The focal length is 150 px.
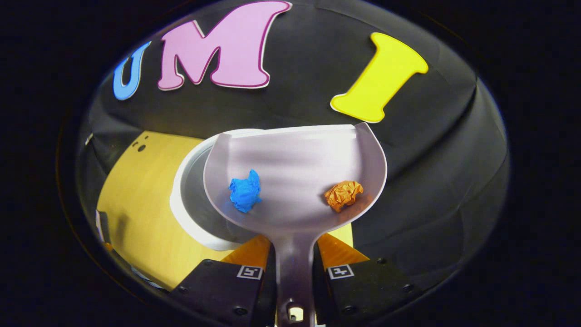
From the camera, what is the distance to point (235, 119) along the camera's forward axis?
0.378m

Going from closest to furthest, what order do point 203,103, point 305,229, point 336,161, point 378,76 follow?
point 305,229, point 336,161, point 378,76, point 203,103

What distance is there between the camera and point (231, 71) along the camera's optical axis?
0.802 ft

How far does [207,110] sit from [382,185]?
0.453 meters

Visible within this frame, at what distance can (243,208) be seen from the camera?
15.7cm

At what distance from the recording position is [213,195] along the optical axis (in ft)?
0.457

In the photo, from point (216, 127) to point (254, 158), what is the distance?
0.322 meters

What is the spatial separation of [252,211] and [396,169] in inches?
23.58

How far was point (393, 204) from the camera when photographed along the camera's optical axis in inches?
20.73

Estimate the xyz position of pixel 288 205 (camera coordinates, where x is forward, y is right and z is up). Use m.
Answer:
(0.157, -0.003, -0.049)

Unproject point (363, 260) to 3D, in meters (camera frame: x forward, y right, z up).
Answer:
(0.069, 0.049, -0.072)

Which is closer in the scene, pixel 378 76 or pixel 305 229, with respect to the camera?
pixel 305 229

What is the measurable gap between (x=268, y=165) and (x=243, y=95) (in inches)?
9.95

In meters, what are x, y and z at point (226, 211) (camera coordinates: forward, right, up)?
(0.129, -0.065, -0.051)

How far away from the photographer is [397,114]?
0.293 metres

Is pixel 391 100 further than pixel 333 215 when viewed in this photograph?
Yes

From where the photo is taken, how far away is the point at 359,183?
0.504 ft

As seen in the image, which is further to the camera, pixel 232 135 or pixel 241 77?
pixel 241 77

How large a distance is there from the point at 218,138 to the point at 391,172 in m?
0.643

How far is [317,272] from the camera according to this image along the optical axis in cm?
6.7

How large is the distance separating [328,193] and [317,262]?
3.53 inches

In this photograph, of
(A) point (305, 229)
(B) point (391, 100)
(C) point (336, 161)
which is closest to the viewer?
(A) point (305, 229)

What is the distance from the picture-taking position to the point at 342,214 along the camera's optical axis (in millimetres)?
130
